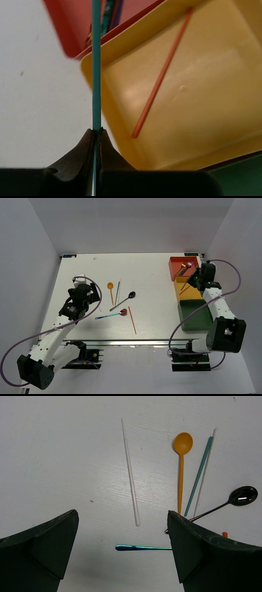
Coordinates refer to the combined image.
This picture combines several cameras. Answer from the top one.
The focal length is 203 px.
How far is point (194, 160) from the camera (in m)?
0.26
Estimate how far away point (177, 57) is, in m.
0.27
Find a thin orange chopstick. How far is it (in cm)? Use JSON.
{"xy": [163, 73], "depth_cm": 27.8}
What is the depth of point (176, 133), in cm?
27.5
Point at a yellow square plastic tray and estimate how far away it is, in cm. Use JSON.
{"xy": [209, 88], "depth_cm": 25.6}
